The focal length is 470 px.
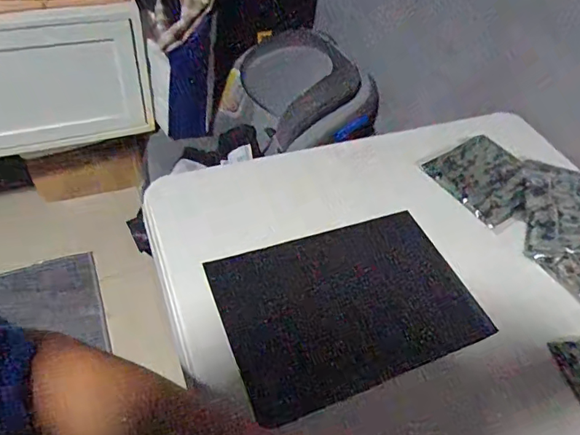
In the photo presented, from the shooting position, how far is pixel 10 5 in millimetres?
1017

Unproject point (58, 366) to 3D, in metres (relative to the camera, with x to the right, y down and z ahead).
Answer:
(-0.192, 0.123, 0.384)

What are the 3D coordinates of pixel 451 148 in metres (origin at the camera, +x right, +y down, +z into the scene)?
(0.231, -0.099, 0.676)

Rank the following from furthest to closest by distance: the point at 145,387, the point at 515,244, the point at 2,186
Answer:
the point at 2,186 → the point at 515,244 → the point at 145,387

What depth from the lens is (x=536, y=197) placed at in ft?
1.94

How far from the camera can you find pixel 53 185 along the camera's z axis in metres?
1.43

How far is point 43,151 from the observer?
1.28 meters

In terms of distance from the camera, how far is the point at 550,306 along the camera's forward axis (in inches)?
20.32

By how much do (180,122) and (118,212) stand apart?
0.39m

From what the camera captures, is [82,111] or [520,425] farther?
[82,111]

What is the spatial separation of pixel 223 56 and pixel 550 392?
3.741 ft

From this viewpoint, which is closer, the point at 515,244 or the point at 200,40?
the point at 515,244

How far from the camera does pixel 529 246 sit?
55.4 centimetres

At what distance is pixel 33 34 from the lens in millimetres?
1079

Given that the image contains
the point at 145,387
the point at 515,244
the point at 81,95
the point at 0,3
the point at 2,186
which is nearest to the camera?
the point at 145,387

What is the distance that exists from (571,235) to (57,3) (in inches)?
44.22

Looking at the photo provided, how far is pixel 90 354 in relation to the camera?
0.39m

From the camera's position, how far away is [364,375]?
1.462 ft

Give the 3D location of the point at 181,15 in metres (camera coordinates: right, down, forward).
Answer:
(-0.253, -0.472, 1.088)

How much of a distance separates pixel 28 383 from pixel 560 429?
46.6 centimetres

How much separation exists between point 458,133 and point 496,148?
0.06 m

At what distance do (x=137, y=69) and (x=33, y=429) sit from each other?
101.5 cm

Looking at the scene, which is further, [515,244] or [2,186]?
[2,186]
